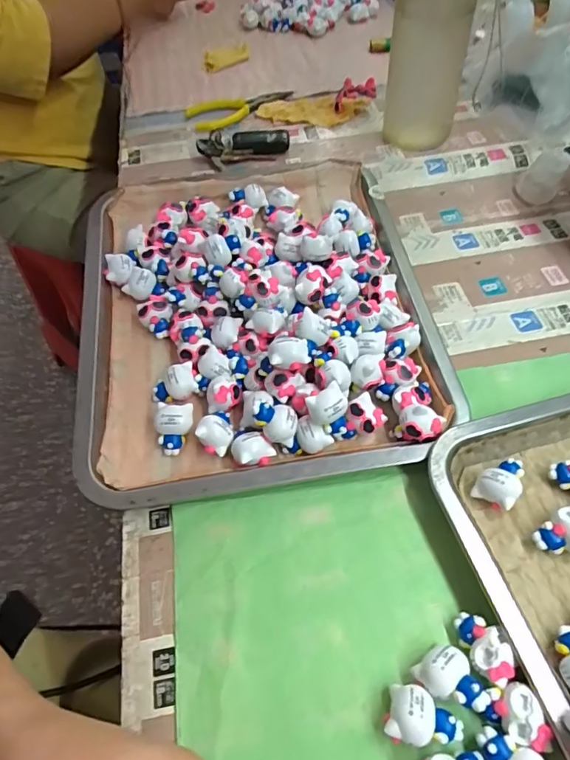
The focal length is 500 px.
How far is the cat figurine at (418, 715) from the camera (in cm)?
24.4
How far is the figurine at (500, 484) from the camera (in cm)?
30.9
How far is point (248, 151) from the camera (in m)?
0.51
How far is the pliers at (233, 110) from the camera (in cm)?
57.2
